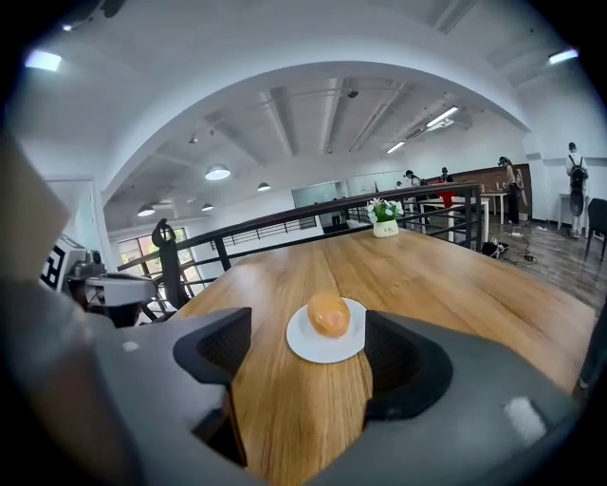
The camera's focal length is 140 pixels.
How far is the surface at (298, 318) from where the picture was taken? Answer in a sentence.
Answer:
The estimated depth of the surface at (298, 318) from the camera is 27.0 centimeters.
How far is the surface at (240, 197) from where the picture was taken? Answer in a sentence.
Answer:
The estimated depth of the surface at (240, 197) from the camera is 621.9 centimeters.
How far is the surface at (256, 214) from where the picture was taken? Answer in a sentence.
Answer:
The estimated depth of the surface at (256, 214) from the camera is 640.9 centimeters.
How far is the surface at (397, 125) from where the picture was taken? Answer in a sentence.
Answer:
The estimated depth of the surface at (397, 125) from the camera is 367.1 centimeters.
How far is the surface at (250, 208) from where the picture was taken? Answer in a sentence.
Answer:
The estimated depth of the surface at (250, 208) from the camera is 634.8 centimeters.
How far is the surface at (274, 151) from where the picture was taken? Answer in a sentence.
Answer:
The estimated depth of the surface at (274, 151) from the camera is 526.2 centimeters.
